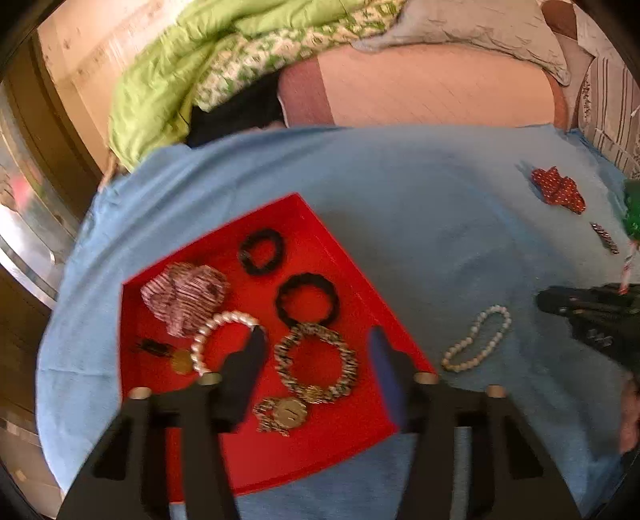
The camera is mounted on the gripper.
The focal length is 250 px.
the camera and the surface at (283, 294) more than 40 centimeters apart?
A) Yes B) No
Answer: B
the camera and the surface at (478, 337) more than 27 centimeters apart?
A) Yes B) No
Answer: B
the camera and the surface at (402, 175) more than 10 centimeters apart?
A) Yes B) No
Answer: A
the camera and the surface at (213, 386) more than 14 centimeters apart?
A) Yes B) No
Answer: B
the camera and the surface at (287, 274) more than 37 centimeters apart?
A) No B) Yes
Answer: A
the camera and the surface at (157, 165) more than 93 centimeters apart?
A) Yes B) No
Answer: B
